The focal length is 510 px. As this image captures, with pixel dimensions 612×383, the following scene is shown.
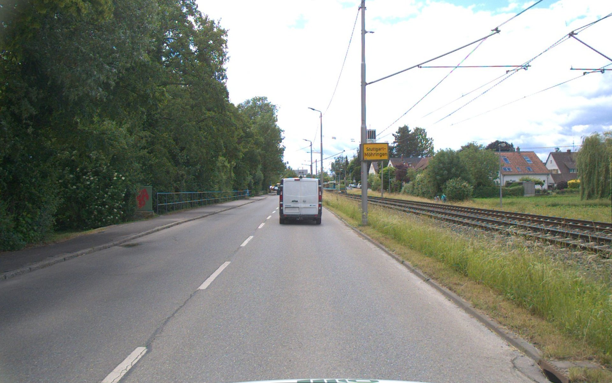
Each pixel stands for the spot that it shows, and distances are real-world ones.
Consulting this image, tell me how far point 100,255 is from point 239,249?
3.34m

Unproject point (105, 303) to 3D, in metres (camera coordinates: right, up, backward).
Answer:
(-2.79, -1.48, -6.97)

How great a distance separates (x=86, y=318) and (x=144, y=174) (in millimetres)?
22270

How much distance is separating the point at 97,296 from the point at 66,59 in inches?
272

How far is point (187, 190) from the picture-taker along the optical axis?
39.6m

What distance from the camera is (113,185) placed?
24.9m

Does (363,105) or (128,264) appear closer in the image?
(128,264)

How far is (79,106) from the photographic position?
48.3ft

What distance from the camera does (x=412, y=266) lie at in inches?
397

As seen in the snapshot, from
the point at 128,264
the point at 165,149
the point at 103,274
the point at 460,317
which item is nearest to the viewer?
the point at 460,317

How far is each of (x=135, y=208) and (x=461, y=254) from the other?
68.8ft

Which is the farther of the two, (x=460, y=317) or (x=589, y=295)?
(x=460, y=317)

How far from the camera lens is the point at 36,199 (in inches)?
595

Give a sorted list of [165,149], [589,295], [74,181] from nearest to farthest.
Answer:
[589,295], [74,181], [165,149]

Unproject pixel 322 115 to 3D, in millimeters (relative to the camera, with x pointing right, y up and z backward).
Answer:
(1165, 7068, -52244)

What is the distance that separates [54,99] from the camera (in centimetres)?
1688

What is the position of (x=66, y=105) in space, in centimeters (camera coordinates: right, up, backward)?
(-682, 219, -1432)

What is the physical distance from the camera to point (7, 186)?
1377cm

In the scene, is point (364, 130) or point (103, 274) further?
point (364, 130)

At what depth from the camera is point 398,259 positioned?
1108cm

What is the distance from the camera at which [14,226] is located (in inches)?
529

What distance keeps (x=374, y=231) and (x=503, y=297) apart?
10.5 metres

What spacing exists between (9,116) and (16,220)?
2.95 meters
